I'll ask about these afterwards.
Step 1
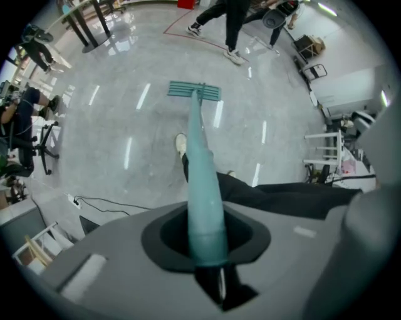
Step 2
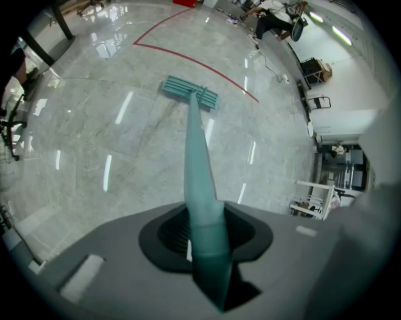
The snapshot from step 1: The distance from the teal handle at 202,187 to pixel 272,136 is forty-seven inches.
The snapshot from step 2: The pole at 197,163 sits four inches from the camera.
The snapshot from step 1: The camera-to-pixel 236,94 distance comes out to thirty-one inches.
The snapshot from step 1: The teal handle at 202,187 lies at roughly four inches from the camera.
